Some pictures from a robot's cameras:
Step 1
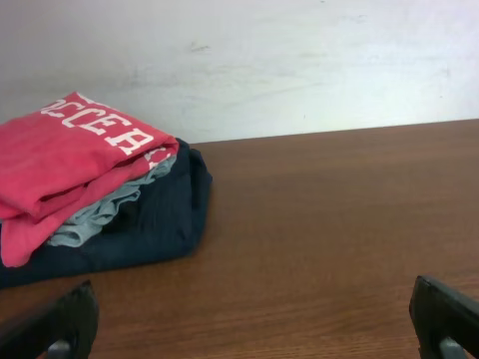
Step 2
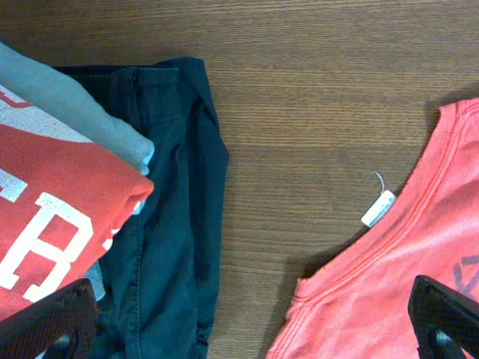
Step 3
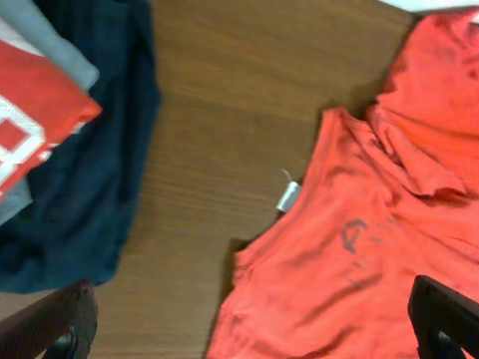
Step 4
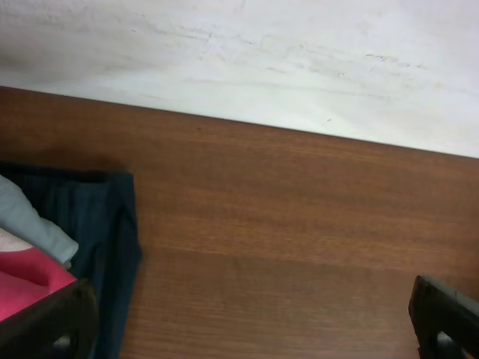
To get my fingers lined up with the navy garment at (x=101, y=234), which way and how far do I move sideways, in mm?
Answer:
left: 141 mm
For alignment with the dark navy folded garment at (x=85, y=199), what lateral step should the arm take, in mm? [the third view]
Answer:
left: 132 mm
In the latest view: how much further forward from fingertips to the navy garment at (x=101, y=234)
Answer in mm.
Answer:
approximately 171 mm
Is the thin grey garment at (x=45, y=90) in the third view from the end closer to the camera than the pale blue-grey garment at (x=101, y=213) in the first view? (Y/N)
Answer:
Y
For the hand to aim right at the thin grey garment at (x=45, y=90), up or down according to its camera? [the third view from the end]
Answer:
up
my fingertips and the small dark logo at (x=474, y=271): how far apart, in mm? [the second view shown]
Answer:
approximately 224 mm
